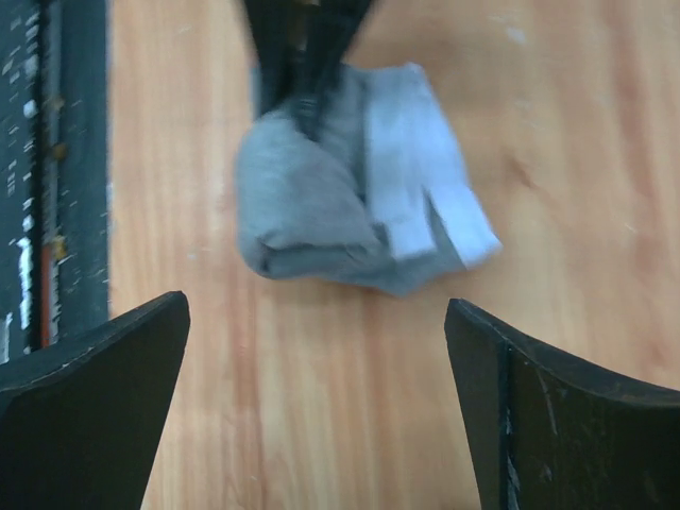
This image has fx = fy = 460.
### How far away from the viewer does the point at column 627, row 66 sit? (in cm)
About 23.9 centimeters

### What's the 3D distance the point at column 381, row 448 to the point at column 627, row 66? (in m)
About 0.232 meters

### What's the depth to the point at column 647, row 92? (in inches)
About 9.3 inches

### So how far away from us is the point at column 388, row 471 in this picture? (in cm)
About 20.9 centimeters

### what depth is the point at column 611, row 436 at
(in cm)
About 6.2 centimeters

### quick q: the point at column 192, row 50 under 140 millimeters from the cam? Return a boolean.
False

